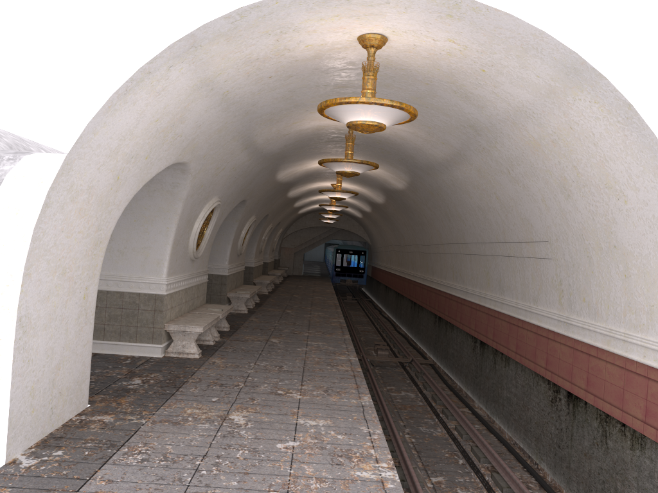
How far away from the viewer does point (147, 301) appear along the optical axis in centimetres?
882

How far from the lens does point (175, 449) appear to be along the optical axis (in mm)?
5057

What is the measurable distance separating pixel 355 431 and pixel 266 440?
0.99 meters

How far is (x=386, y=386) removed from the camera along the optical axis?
42.1ft

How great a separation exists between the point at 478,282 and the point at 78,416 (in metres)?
7.97

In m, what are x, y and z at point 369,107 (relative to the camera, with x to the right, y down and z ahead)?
(0.38, -1.30, 5.33)

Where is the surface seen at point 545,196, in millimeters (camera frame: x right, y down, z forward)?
(2738, -629, 7194)

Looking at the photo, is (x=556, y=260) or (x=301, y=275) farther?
(x=301, y=275)

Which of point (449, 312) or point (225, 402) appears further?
point (449, 312)

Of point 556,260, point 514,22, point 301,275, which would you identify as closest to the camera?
point 514,22

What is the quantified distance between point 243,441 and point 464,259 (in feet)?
26.7

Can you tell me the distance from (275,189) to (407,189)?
3711 millimetres

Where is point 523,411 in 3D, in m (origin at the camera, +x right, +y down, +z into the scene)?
(3.03, 2.58, 8.88)

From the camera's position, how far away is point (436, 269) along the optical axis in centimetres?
1547

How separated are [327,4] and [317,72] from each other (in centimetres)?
187

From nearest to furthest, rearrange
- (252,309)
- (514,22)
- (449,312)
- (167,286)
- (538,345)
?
(514,22) → (538,345) → (167,286) → (449,312) → (252,309)

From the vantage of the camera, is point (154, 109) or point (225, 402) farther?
point (225, 402)

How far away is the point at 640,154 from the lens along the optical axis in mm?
4892

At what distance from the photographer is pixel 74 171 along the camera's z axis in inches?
187

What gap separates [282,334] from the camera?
11.9 metres

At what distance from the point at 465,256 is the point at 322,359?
173 inches

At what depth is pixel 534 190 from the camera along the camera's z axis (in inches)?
292

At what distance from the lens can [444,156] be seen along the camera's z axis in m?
9.61
